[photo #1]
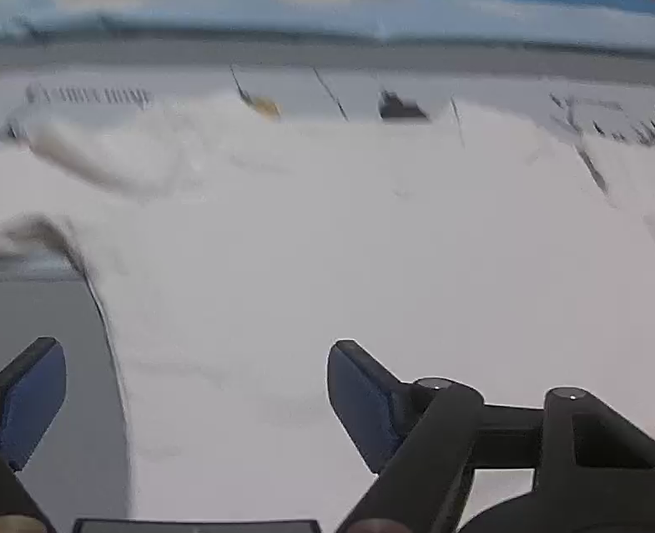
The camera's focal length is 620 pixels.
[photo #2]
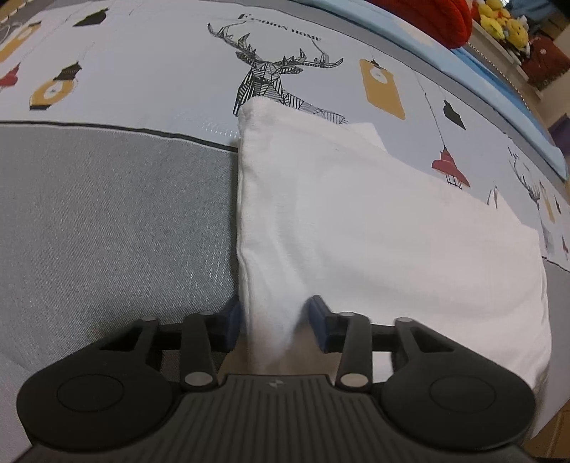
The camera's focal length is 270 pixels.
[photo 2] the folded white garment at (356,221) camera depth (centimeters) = 19
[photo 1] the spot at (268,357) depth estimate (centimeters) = 35
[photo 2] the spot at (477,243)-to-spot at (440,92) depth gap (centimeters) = 15
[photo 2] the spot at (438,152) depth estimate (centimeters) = 29
